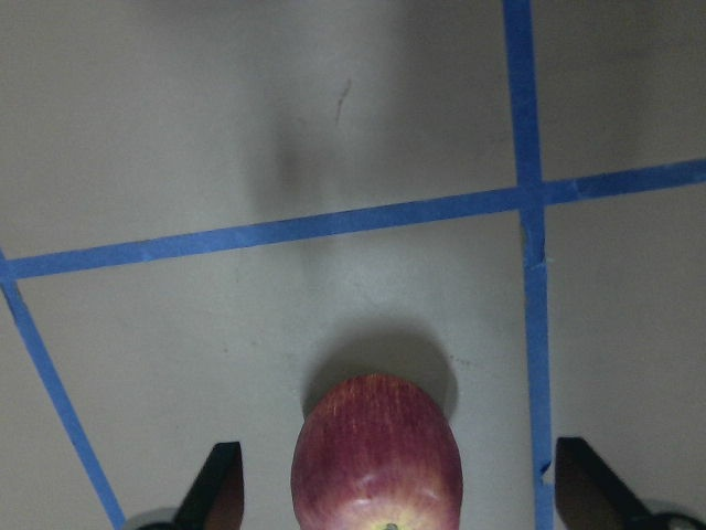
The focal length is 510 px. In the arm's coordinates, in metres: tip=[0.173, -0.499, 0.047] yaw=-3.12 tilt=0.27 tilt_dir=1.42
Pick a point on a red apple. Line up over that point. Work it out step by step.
Red apple: pixel (376, 466)
Spot straight below the gripper: (392, 354)
Offset right in the picture ≈ -0.006 m
Offset up in the picture ≈ -0.013 m
Picture right, in the arm's axes = (cos(yaw), sin(yaw)) = (cos(-3.12), sin(-3.12)) = (-1.000, -0.022)
Picture up, in the arm's axes = (-sin(yaw), cos(yaw)) = (0.022, -1.000)
Move = offset right × picture right + offset up × picture up = -0.006 × (-1.000, -0.022) + (-0.013) × (0.022, -1.000) = (0.006, 0.013) m
Goal = tip + move = (0.173, -0.499) + (0.006, 0.013) = (0.179, -0.486) m
Length of the move = √(0.006² + 0.013²) = 0.014 m
Already lined up (within 0.02 m)? 0.014 < 0.02, so yes
